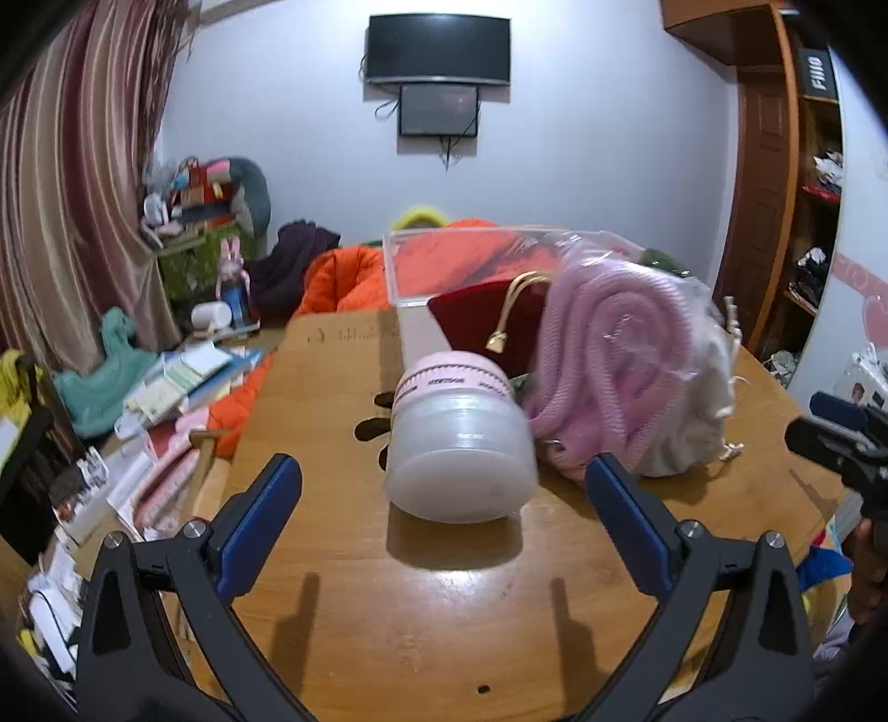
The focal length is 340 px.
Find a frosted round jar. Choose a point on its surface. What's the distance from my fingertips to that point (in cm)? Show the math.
Where the fingertips would meet: pixel (443, 447), depth ≈ 13.1 cm
Frosted round jar: pixel (460, 450), depth ≈ 12.0 cm
Ahead = object depth - fingertip depth = 12.0 - 13.1 = -1.1 cm
Right of the fingertips ≈ 0.6 cm
Down from the fingertips ≈ -0.2 cm
Distance = √(ahead² + right² + down²) = √((-1.1)² + 0.6² + (-0.2)²) = 1.3 cm
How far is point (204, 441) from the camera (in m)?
0.34
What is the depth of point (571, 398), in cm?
15.8
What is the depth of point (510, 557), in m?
0.14
